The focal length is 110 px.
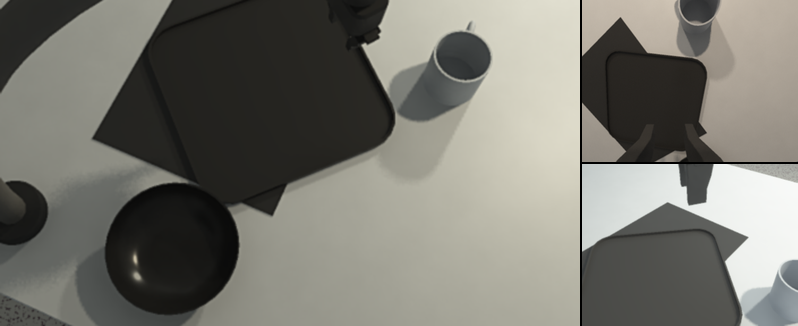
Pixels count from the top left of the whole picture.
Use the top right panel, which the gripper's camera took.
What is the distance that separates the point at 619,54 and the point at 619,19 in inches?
3.65

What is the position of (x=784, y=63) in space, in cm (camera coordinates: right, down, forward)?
(24.7, -4.2, 36.0)

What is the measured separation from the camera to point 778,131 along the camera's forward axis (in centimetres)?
39.2

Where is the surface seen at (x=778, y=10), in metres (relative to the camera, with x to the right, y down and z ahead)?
(0.210, -0.169, 0.339)

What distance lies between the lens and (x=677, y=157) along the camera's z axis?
15.46 inches

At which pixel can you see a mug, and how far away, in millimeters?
[698, 2], 320 millimeters

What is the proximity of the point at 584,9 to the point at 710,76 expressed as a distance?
0.410 metres

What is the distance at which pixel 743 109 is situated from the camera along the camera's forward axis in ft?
1.230

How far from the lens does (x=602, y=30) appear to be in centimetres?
31.7

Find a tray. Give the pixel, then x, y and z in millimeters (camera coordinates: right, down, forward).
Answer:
(652, 96), at (-121, 50, 349)

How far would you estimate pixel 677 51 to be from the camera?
1.110 feet

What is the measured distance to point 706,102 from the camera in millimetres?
366

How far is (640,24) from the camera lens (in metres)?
0.322

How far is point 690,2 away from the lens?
1.047ft
